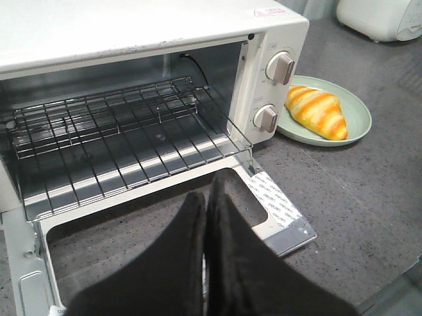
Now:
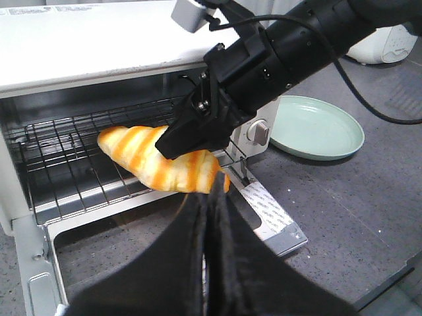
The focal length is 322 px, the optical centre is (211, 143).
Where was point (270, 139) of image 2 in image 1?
[277, 126]
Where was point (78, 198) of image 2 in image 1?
[70, 189]
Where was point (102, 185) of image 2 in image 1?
[97, 176]
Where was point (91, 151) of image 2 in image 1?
[85, 137]
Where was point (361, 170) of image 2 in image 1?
[372, 158]
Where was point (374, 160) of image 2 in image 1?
[386, 147]
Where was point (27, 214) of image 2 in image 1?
[16, 207]
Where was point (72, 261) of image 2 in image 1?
[67, 256]
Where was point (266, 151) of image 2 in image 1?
[273, 138]
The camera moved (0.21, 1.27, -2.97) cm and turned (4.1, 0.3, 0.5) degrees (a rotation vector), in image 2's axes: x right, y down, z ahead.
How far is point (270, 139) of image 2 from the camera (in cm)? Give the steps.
Match in image 1: (277, 126)
Lens distortion: small
With the camera's turn undone = (277, 126) rotated by (-4.1, -0.3, -0.5) degrees = (275, 148)
Disparity in y = 148 − 139 = 9 px, too small to triangulate
Estimated depth ≈ 54.8 cm
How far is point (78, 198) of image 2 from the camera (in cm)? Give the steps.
Match in image 1: (70, 189)
Lens distortion: small
With the camera's turn undone = (70, 189) rotated by (-4.1, -0.3, -0.5) degrees = (67, 214)
Disparity in y = 214 − 198 = 16 px
Pixels from centre = 214 − 143 = 71 px
Depth = (focal length × move down − pixels from centre × move ahead) ÷ disparity = (322 × 1.27 − 71 × (-2.97)) ÷ 16 = (408.94 − (-210.87)) ÷ 16 = 619.81 ÷ 16 = 38.7 cm
